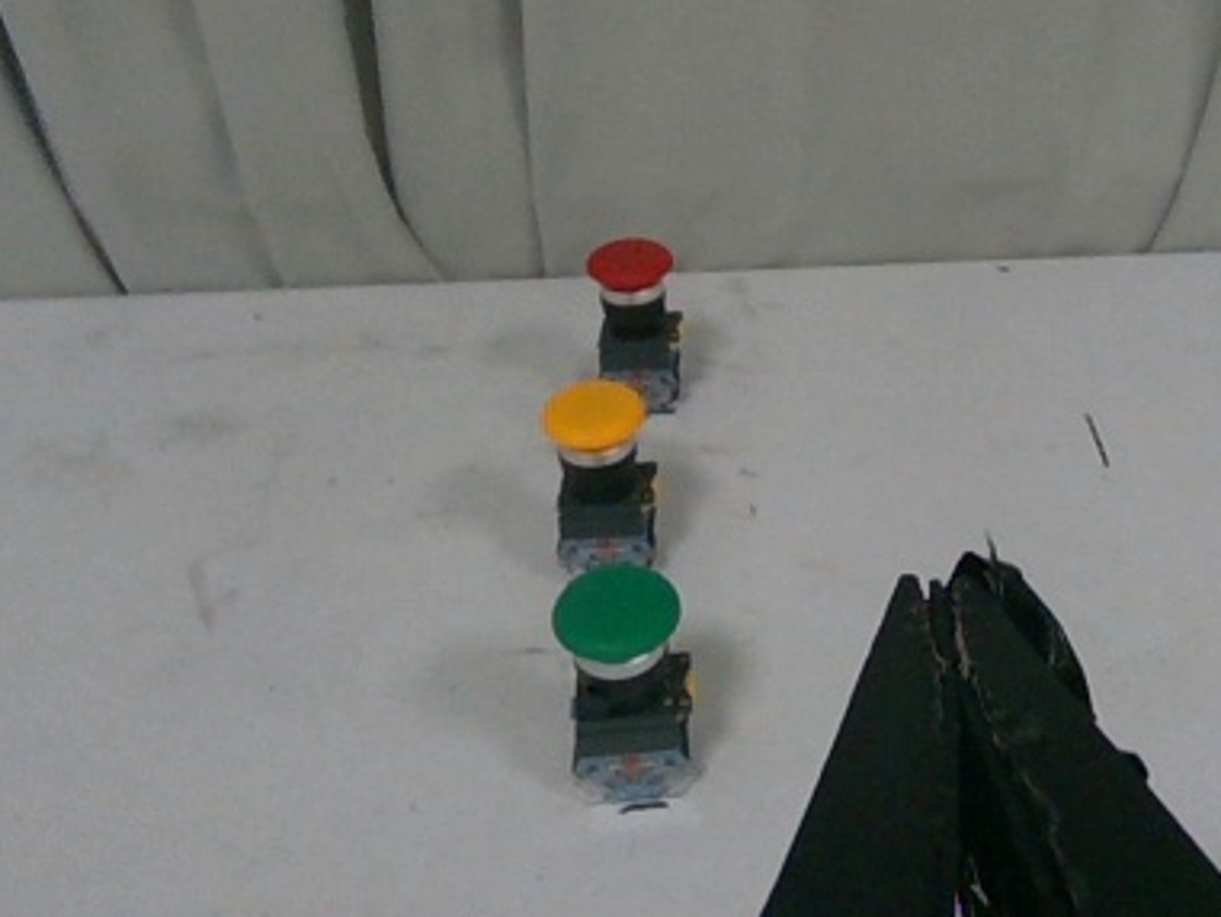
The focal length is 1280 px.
**Question:** Does the cap near <623, 610> measure wider than 8.7 centimeters across? Write 1 for yes and 0 for no.
**Answer:** 0

**Question:** Tell me the distance from the viewpoint to the cap near <623, 610>. Roughly is fine.
**Answer:** ~38 centimeters

